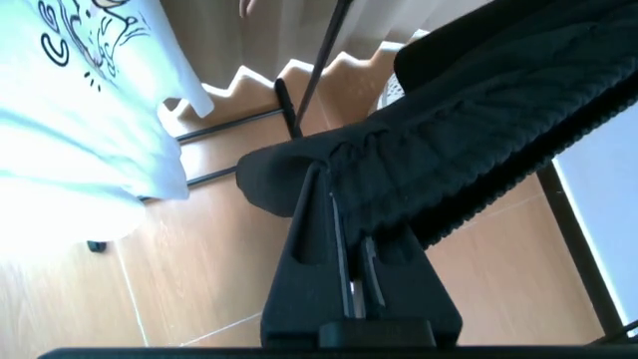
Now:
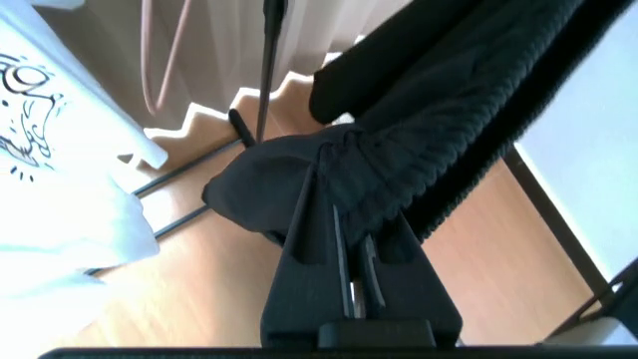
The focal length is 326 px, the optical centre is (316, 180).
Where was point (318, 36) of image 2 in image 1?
[378, 22]
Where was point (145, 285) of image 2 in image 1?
[165, 230]
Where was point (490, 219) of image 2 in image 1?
[514, 242]
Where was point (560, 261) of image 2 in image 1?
[579, 301]
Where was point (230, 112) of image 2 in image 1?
[277, 81]
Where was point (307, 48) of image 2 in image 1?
[364, 32]
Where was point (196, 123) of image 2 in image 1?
[242, 86]
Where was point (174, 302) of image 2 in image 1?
[189, 252]
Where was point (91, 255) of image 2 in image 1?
[131, 175]
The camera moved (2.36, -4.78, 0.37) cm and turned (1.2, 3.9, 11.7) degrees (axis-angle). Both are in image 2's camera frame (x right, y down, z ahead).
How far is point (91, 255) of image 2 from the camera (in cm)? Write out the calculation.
In image 1: (131, 175)
Lens distortion: small
Corrected for the turn = (131, 175) rotated by (-1.2, -3.9, -11.7) degrees = (104, 223)
Shift in y = 223 - 255 = -32 px
Pixels from centre = 223 - 180 = 43 px
Depth = (focal length * move down - pixels from centre * move ahead) / shift = (326 * (-4.78) - 43 * 0.37) / (-32) = (-1558.28 - 15.91) / (-32) = -1574.19 / (-32) = 49.2 cm
